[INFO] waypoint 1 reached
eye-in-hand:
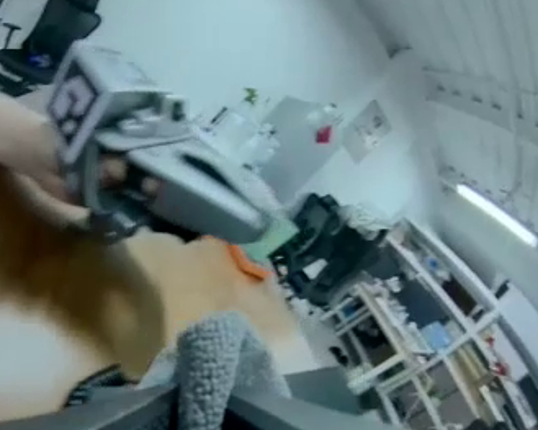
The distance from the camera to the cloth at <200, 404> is 7.0 cm.
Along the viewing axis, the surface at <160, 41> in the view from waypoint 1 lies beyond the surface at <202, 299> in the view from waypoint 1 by 147.8 cm.
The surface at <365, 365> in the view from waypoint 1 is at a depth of 247.6 cm.
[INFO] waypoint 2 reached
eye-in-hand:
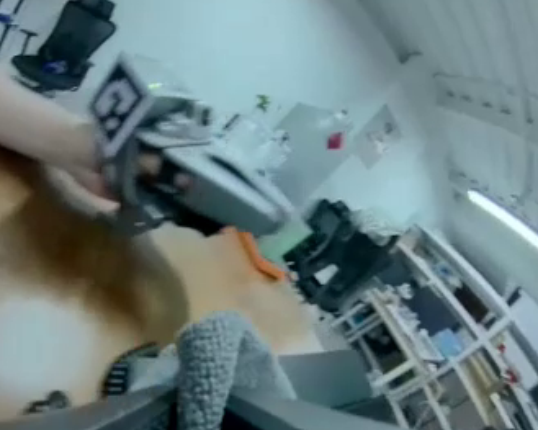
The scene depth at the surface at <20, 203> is 13.3 cm.
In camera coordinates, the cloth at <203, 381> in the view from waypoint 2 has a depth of 7.4 cm.
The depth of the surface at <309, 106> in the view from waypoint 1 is 209.3 cm.
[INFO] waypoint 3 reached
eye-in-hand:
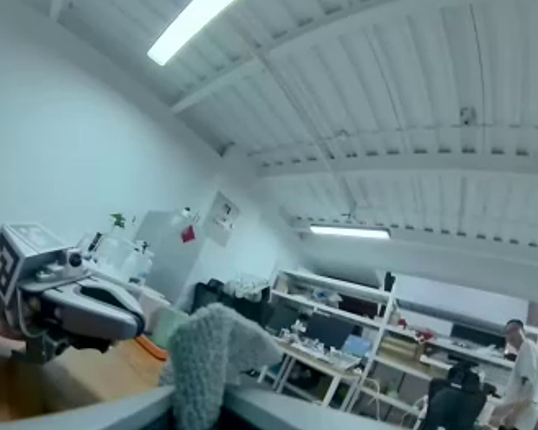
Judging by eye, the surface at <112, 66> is 212.8 cm from the camera.
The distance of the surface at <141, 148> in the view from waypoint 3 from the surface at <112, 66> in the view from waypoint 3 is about 97.8 cm.
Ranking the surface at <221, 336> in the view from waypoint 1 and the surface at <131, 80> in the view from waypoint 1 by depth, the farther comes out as the surface at <131, 80> in the view from waypoint 1.
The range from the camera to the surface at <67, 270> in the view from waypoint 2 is 13.4 cm.
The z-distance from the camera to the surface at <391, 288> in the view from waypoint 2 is 282.0 cm.
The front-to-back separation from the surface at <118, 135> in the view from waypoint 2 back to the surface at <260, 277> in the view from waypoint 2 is 27.3 cm.
